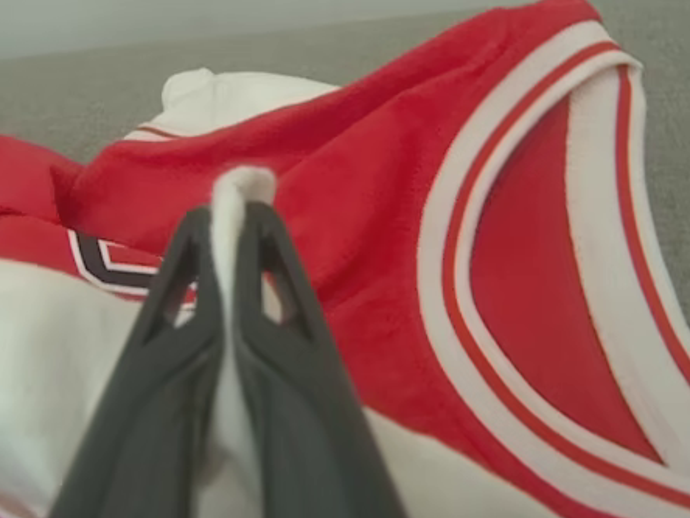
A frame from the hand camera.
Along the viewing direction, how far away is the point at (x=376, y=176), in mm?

223 mm

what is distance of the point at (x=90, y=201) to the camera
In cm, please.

25.4 cm

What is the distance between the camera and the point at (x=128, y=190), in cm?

25.5 cm

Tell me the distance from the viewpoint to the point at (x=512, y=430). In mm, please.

189 mm

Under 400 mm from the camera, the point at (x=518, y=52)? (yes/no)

Yes

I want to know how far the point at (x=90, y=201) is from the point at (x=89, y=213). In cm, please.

0.6 cm

